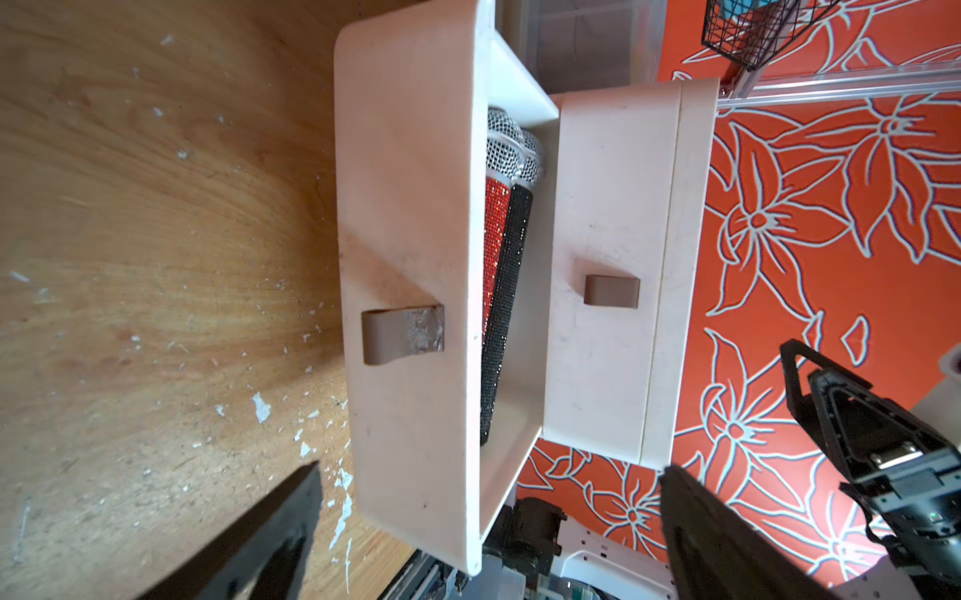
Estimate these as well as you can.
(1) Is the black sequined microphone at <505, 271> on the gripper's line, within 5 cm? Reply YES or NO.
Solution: YES
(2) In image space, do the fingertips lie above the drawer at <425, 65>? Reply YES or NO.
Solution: NO
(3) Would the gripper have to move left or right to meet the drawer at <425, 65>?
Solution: left
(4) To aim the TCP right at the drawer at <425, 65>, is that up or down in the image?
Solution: up
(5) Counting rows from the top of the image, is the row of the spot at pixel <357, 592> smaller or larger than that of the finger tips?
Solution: larger
